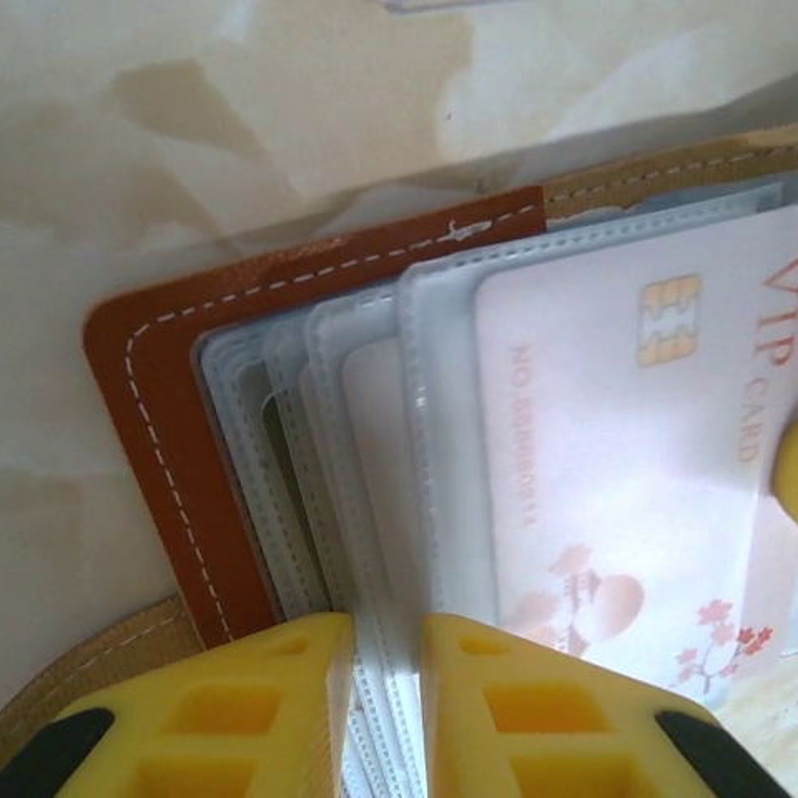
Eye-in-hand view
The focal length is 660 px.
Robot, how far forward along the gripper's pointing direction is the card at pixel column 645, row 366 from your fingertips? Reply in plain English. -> For the fingertips to be even with the card at pixel column 645, row 366, the arm must advance 0.009 metres.
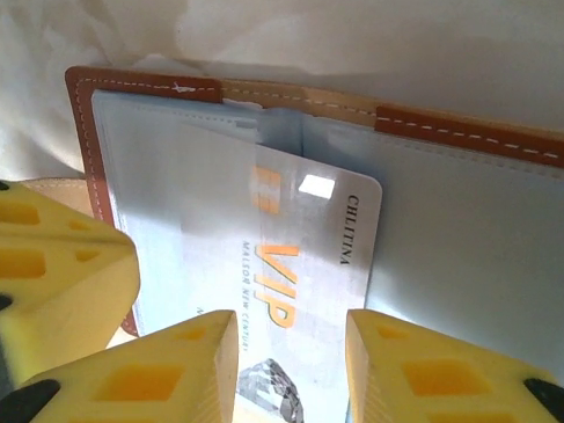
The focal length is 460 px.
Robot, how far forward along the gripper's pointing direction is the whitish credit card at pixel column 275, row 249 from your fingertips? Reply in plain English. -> For the fingertips to be even with the whitish credit card at pixel column 275, row 249, the arm must advance 0.023 metres.
